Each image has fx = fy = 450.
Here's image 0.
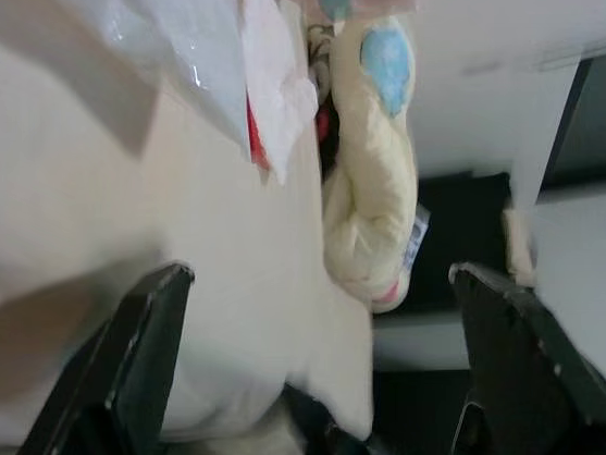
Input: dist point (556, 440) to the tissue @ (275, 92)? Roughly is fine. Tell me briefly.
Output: Somewhere around 0.25 metres.
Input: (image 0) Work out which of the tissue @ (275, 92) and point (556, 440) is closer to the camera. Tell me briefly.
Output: Should be point (556, 440).
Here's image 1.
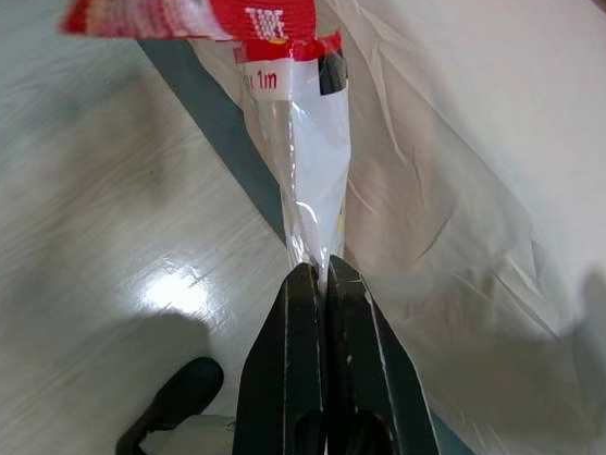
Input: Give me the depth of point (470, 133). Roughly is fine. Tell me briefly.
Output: Point (470, 133) sits about 0.33 metres away.
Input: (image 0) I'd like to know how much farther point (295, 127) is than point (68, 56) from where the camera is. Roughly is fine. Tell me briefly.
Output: Something like 0.24 metres.
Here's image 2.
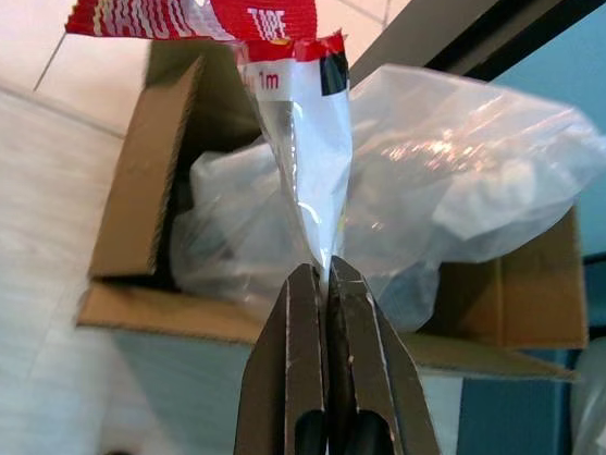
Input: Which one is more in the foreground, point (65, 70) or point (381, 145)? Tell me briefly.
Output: I'd say point (381, 145).
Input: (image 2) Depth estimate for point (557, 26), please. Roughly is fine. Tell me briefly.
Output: The camera is 0.37 metres from point (557, 26).
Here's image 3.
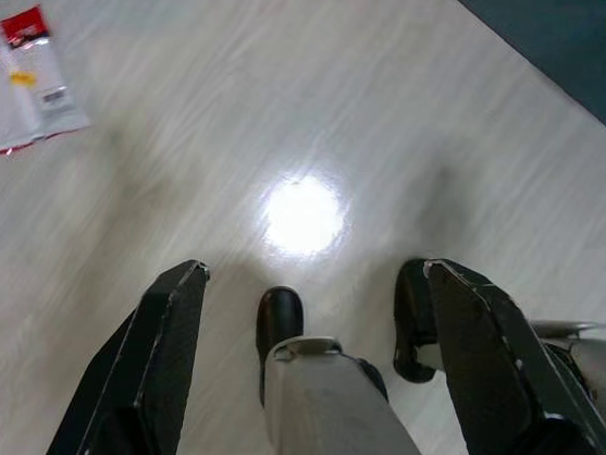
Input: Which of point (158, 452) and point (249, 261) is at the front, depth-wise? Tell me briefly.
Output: That would be point (158, 452).
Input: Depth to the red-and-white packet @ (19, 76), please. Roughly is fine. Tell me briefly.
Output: 0.58 metres or so.
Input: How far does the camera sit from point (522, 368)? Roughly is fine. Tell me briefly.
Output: It's about 0.07 metres away.
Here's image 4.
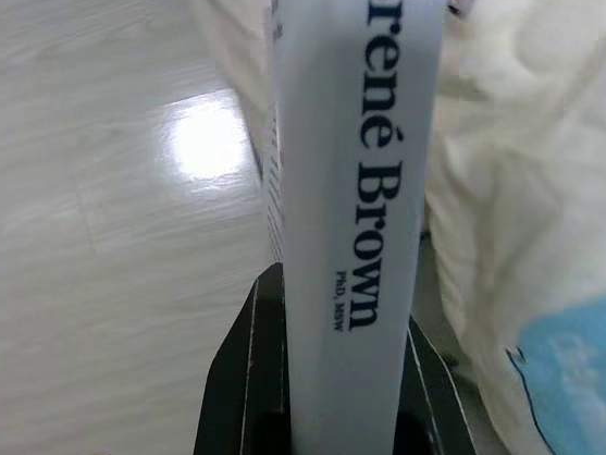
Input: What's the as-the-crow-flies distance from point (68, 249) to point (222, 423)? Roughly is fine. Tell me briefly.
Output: Around 0.67 metres, point to point.
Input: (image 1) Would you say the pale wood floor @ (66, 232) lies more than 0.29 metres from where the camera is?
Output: Yes.
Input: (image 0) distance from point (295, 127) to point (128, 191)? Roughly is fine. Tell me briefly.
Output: About 0.22 metres apart.
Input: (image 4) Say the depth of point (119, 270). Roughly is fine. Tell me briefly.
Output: Roughly 0.65 metres.
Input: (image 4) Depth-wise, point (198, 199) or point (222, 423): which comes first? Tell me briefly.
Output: Point (222, 423), I think.
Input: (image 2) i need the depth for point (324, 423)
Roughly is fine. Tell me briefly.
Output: Its depth is about 0.07 metres.
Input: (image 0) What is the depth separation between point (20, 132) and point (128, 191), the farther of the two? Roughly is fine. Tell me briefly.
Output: It's 0.03 metres farther away.
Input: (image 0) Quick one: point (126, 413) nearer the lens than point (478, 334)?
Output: Yes.
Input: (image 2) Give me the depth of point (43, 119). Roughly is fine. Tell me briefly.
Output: Somewhere near 0.60 metres.
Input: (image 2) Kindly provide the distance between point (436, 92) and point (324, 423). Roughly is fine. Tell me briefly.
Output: The distance is about 0.33 metres.
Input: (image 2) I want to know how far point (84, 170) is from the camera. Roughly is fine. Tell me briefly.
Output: 0.61 metres from the camera.
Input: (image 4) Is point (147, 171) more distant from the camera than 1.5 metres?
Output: No.
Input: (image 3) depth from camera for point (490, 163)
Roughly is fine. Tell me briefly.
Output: The camera is 0.69 metres from point (490, 163).
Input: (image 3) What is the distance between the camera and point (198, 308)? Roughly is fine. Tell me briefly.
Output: Depth: 0.11 metres.
